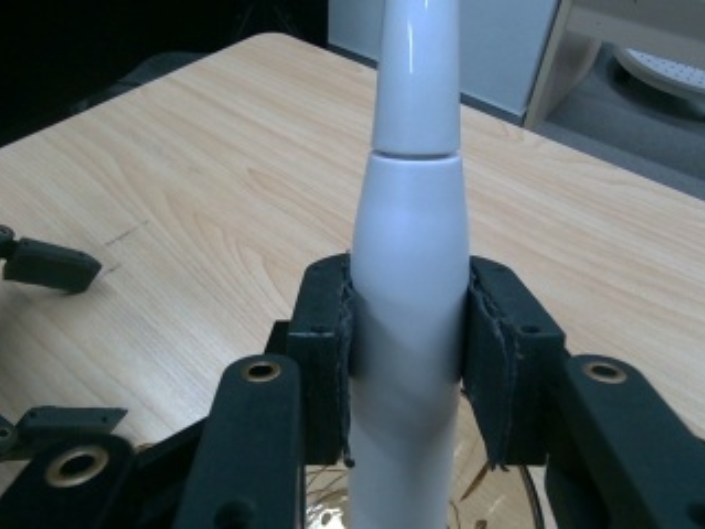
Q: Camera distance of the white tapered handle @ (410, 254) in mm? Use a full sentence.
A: Measured from the camera, the white tapered handle @ (410, 254) is 88 millimetres away.
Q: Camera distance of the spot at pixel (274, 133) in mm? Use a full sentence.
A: Measured from the camera, the spot at pixel (274, 133) is 371 millimetres away.
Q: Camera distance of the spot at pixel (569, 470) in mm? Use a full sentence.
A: Measured from the camera, the spot at pixel (569, 470) is 68 millimetres away.
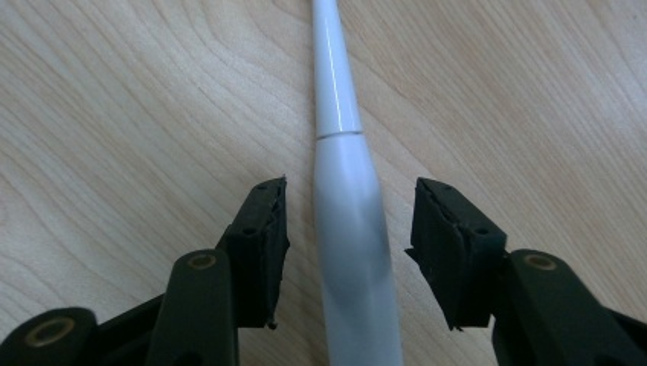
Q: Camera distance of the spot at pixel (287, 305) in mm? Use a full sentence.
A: Measured from the camera, the spot at pixel (287, 305) is 124 millimetres away.
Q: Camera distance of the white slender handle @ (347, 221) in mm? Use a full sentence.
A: Measured from the camera, the white slender handle @ (347, 221) is 93 millimetres away.
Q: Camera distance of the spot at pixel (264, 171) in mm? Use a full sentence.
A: Measured from the camera, the spot at pixel (264, 171) is 122 millimetres away.
